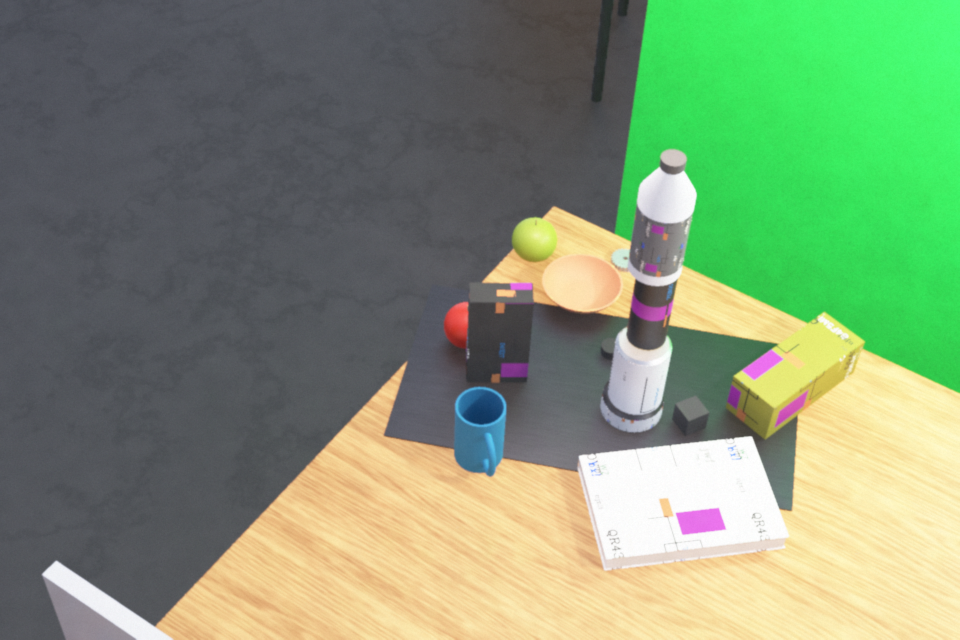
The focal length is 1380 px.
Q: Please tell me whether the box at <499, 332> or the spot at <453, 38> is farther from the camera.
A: The spot at <453, 38>.
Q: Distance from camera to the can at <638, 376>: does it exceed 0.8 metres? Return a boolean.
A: True
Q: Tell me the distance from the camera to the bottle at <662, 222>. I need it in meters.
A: ~1.62 metres.
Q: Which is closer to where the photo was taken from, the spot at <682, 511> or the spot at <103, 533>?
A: The spot at <682, 511>.
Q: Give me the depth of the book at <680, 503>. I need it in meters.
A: ~1.78 metres.
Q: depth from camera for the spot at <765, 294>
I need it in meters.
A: ~2.45 metres.
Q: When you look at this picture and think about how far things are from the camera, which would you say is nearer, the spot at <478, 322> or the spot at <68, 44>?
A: The spot at <478, 322>.
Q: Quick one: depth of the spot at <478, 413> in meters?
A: ~1.85 metres.
